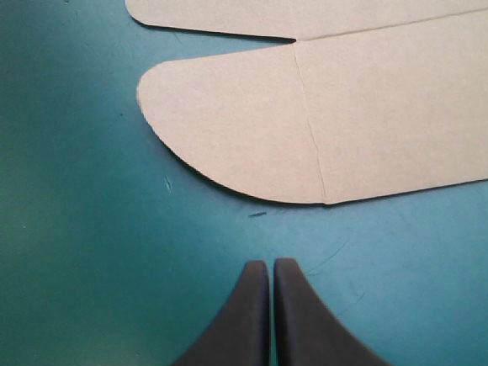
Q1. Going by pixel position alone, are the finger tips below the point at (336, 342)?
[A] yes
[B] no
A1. [B] no

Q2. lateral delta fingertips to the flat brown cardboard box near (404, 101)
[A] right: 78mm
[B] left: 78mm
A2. [A] right: 78mm

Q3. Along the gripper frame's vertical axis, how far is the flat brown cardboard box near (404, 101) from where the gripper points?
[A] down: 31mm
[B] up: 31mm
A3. [B] up: 31mm

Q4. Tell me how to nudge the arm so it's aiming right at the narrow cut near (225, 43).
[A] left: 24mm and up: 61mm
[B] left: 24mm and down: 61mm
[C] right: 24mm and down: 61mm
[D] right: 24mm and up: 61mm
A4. [A] left: 24mm and up: 61mm

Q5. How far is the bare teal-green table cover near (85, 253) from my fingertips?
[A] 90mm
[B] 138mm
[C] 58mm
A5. [B] 138mm

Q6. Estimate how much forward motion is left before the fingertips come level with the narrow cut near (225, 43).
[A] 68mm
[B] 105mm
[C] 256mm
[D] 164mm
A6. [D] 164mm

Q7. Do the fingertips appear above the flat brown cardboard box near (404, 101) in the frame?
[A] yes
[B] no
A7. [B] no

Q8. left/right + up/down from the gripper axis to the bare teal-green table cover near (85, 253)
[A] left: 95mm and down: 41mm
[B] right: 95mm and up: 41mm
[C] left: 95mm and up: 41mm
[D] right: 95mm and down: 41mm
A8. [A] left: 95mm and down: 41mm

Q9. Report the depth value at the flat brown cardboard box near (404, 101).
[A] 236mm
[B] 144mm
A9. [A] 236mm

